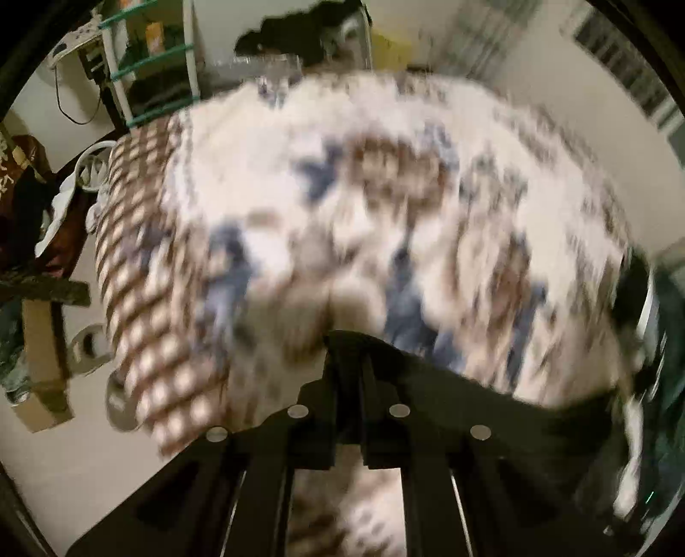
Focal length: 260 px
Q1. camera to the spot at (495, 156) distance pls
A1. about 13.5 inches

Q2. Judging by depth only, is the spot at (224, 240) nearer to the viewer than the spot at (433, 253)? Yes or no?
A2. yes

Q3. Distance of the spot at (235, 332) from the lens?
A3. about 6.8 inches

Q4. Relative to the camera, is the spot at (548, 151) nearer than the spot at (159, 230)? Yes or no?
A4. no

Q5. how far is it the spot at (548, 151) to the spot at (224, 240)
A5. about 29.9 inches

Q6. Could you estimate how far the spot at (180, 170) is from the camera?
A6. about 8.3 inches

Q7. If you measured straight from the spot at (495, 156) to the spot at (433, 253) with a ruler, what would you get?
A7. about 10.9 inches

